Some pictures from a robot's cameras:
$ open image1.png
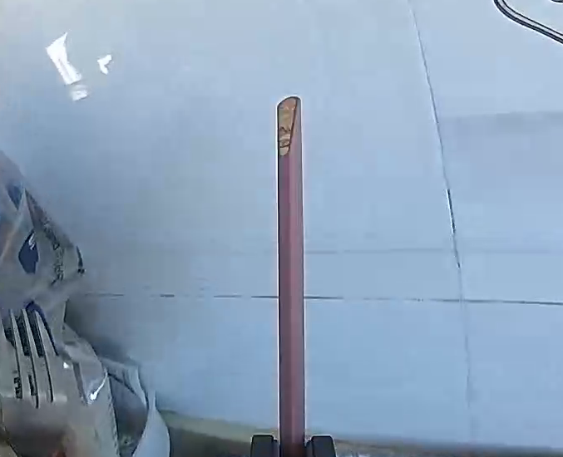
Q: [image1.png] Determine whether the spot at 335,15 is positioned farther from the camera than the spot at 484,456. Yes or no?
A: no
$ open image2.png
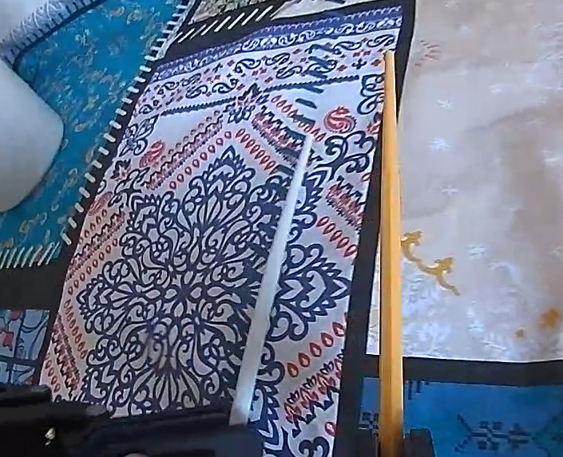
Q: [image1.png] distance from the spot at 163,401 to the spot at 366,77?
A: 0.327 meters
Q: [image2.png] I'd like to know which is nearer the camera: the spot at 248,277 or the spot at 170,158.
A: the spot at 248,277
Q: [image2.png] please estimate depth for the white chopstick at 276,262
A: 0.187 meters
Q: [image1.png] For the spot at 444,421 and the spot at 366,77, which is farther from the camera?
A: the spot at 444,421
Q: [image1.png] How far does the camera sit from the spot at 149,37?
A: 0.245 meters
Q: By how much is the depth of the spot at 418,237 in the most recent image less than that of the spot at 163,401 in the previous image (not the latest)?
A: 0.252 meters
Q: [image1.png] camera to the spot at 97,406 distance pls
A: 0.285 meters
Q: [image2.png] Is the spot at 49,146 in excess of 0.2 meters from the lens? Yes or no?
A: yes
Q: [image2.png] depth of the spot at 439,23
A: 0.221 meters
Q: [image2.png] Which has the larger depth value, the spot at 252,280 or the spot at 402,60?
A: the spot at 402,60
